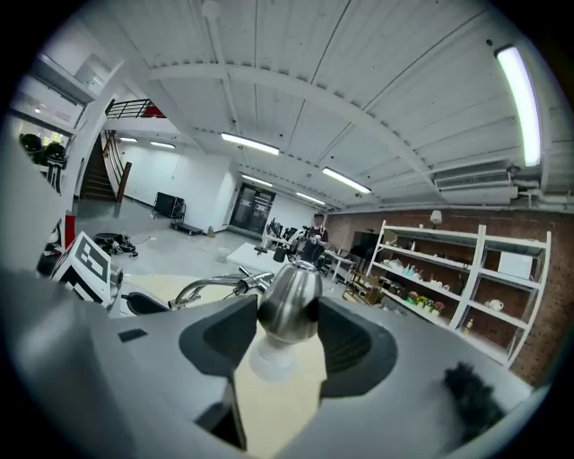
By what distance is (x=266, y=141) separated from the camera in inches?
113.20

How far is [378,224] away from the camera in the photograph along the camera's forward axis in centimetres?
375.8

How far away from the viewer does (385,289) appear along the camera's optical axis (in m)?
2.283

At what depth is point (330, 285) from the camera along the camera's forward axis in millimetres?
3482

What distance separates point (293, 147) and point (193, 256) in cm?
327.4

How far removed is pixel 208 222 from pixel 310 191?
3.887 m

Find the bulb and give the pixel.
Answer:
(266,359)

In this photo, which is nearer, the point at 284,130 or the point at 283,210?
the point at 284,130

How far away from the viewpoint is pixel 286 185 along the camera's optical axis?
16.299 feet

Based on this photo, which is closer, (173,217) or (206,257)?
(206,257)

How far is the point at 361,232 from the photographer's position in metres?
3.845

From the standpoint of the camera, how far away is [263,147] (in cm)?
234.9

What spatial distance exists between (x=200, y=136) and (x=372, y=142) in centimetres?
410.3

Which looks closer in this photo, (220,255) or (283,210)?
(220,255)

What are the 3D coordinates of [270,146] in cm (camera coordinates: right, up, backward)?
(-36.8, 161.7, -230.8)

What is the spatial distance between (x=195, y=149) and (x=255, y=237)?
12.306ft

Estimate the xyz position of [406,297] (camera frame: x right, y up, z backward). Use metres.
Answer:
(2.134, -1.202, -1.859)

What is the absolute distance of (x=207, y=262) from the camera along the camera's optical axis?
249.4 cm
